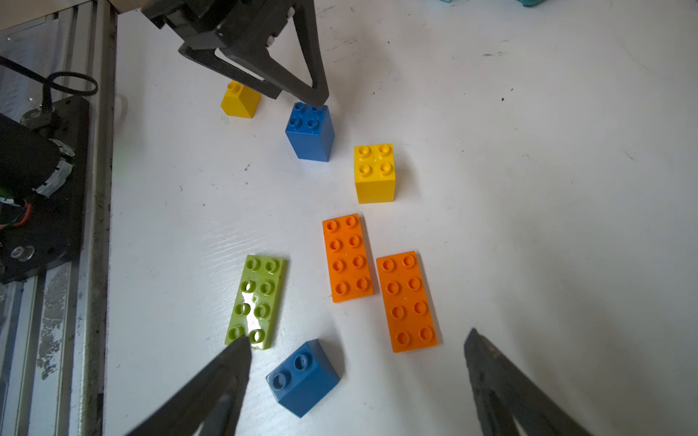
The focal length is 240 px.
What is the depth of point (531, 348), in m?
0.18
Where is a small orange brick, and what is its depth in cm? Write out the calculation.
Position in the image: (347, 262)
Edge pixels: (327, 261), (366, 254)
Apparent size = sqrt((366 - 327)^2 + (261 - 254)^2) = 40 px
True size: about 3.2 cm
Depth = focal length * true size / apparent size = 240 * 3.2 / 40 = 19.2 cm
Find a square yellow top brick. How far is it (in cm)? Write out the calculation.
Position in the image: (374, 159)
Edge pixels: (354, 175), (395, 172)
Apparent size = sqrt((395 - 354)^2 + (175 - 172)^2) = 41 px
True size: about 3.2 cm
Depth = focal length * true size / apparent size = 240 * 3.2 / 41 = 18.7 cm
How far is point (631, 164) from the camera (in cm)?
22.2
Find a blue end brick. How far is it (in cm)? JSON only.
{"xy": [301, 380], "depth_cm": 14.7}
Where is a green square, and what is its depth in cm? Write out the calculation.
Position in the image: (253, 317)
Edge pixels: (236, 297), (276, 306)
Apparent size = sqrt((276 - 236)^2 + (306 - 297)^2) = 41 px
True size: about 3.4 cm
Depth = focal length * true size / apparent size = 240 * 3.4 / 41 = 19.9 cm
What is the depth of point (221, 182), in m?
0.24
